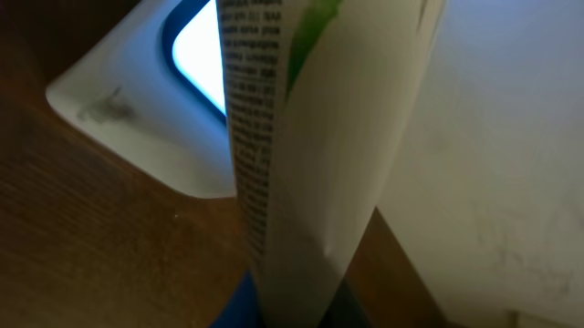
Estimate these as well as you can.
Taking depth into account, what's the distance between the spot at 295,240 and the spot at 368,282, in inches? 14.3
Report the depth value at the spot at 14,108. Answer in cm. 13.5
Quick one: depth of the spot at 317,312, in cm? 6.0
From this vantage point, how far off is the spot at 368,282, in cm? 38.6
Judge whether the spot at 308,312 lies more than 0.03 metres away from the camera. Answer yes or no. Yes
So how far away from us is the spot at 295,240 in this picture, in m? 0.065
